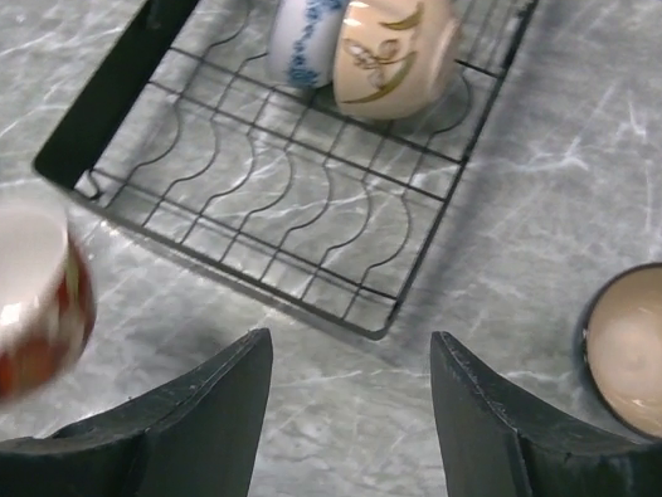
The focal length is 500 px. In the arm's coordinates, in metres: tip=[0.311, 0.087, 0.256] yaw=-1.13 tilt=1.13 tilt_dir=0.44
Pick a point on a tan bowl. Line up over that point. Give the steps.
Tan bowl: at (399, 34)
Going straight down, the gripper lands at: (367, 384)
Error right in the picture ≈ 0.024 m
Error up in the picture ≈ 0.223 m
Picture right, in the arm's axes = (cos(yaw), sin(yaw)) = (cos(-1.13), sin(-1.13)) = (0.427, -0.904)
Picture up, in the arm's axes = (-sin(yaw), cos(yaw)) = (0.904, 0.427)
Move = error right · picture right + error up · picture up = 0.024 · (0.427, -0.904) + 0.223 · (0.904, 0.427) = (0.212, 0.074) m
New position = tip + move = (0.311, 0.087) + (0.212, 0.074) = (0.523, 0.161) m
Distance to move = √(0.212² + 0.074²) = 0.225 m
Lined up already (within 0.02 m)? 0.225 ≥ 0.02, so no
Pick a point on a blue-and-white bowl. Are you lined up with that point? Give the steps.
Blue-and-white bowl: at (312, 6)
Going straight down, the gripper lands at: (367, 384)
Error right in the picture ≈ -0.035 m
Error up in the picture ≈ 0.247 m
Picture right, in the arm's axes = (cos(yaw), sin(yaw)) = (cos(-1.13), sin(-1.13)) = (0.427, -0.904)
Picture up, in the arm's axes = (-sin(yaw), cos(yaw)) = (0.904, 0.427)
Move = error right · picture right + error up · picture up = -0.035 · (0.427, -0.904) + 0.247 · (0.904, 0.427) = (0.208, 0.137) m
New position = tip + move = (0.311, 0.087) + (0.208, 0.137) = (0.519, 0.224) m
Distance to move = √(0.208² + 0.137²) = 0.249 m
Lined up (within 0.02 m)? 0.249 ≥ 0.02, so no
